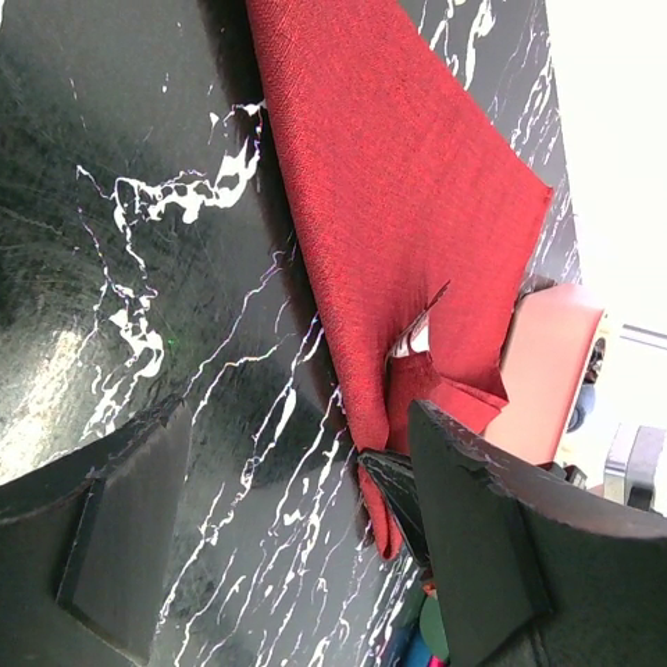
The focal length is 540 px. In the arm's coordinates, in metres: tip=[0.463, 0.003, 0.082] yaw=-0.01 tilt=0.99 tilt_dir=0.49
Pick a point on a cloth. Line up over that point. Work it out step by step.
Cloth: pixel (413, 200)
Spot straight below the gripper: (138, 338)
Error right in the picture ~ 0.189 m
Error up in the picture ~ 0.019 m
Picture right, in the arm's axes = (cos(yaw), sin(yaw)) = (cos(-0.01), sin(-0.01)) = (1.000, -0.010)
Picture up, in the arm's axes = (-sin(yaw), cos(yaw)) = (0.010, 1.000)
Move = error right * picture right + error up * picture up = 0.189 * (1.000, -0.010) + 0.019 * (0.010, 1.000) = (0.189, 0.017) m
Goal = tip + move = (0.463, 0.003) + (0.189, 0.017) = (0.652, 0.020) m
Length of the move = sqrt(0.189**2 + 0.017**2) = 0.190 m
Lined up to begin with (within 0.02 m)? 0.190 >= 0.02, so no
